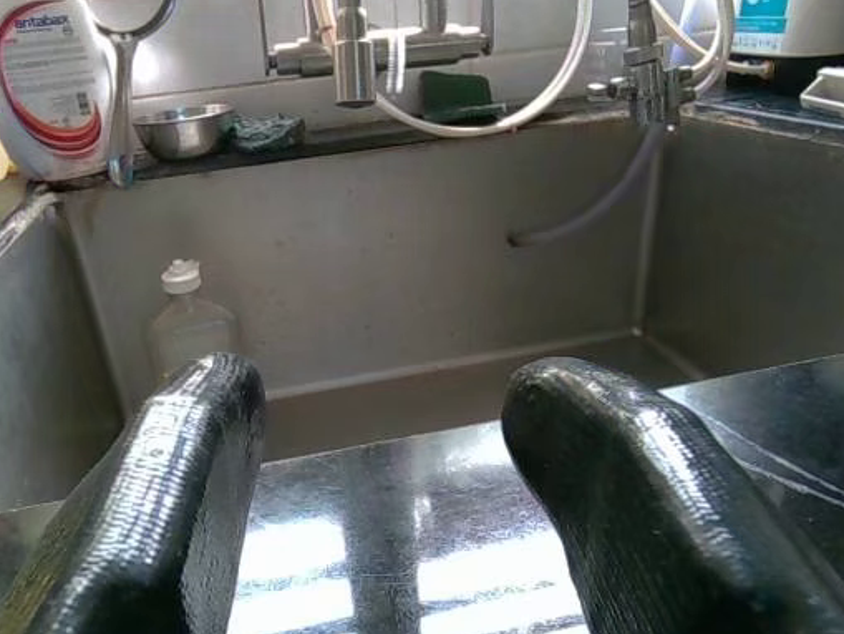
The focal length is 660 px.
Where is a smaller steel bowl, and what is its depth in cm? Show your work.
Pixel: (191, 131)
Endpoints: (139, 139), (231, 127)
Apparent span = √((231 − 139)² + (139 − 127)²) = 93 px
Real span ≈ 7.4 cm
Distance = focal length × real span ÷ apparent span = 660 × 7.4 ÷ 93 = 52.5 cm
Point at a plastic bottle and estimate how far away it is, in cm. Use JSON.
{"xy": [40, 63], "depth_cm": 48.4}
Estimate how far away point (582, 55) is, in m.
0.58
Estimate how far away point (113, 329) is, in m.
0.57
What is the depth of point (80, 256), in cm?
54.2
